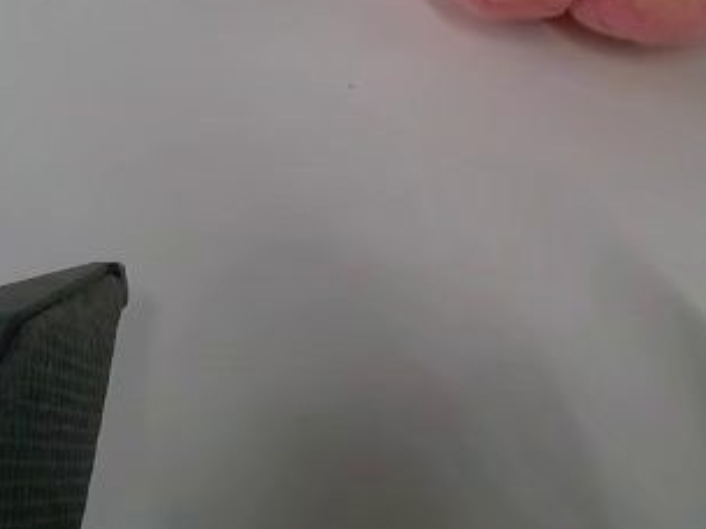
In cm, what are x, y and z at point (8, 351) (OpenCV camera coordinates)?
(-2.7, 0.7, 7.2)

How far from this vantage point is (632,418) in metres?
0.123

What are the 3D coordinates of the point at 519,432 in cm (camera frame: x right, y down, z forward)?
(2.2, 2.2, 12.1)

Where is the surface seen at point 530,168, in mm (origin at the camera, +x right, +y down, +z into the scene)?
(29, -16, 152)

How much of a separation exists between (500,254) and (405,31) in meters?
0.054

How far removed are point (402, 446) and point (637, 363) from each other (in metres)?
0.036

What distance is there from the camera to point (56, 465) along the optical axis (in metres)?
0.083

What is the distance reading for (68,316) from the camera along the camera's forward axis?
0.285 feet

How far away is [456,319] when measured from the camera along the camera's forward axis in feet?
0.430

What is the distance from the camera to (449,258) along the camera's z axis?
0.451ft

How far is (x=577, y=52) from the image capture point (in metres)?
0.170

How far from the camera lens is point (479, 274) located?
13.6cm

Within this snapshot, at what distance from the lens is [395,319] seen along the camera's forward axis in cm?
13.0

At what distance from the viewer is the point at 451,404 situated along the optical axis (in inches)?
4.84
